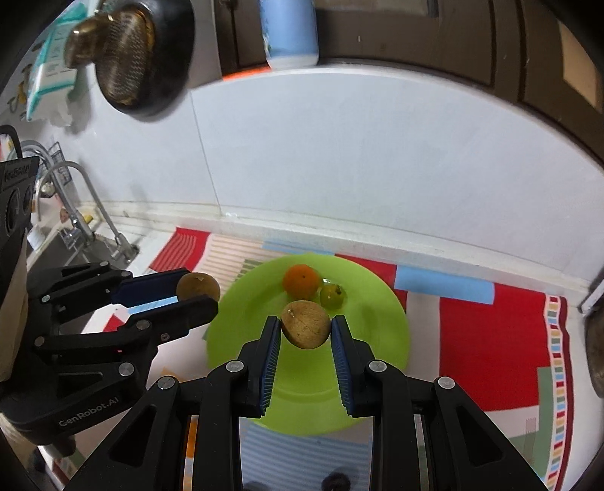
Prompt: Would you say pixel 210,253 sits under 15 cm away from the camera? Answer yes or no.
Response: no

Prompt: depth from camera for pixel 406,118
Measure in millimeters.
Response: about 178 mm

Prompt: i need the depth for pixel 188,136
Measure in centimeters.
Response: about 25.8 cm

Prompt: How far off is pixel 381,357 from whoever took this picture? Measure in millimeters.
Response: about 211 mm

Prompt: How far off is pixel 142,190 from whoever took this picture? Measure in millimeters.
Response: about 367 mm

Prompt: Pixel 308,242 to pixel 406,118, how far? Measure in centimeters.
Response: about 20.2 cm

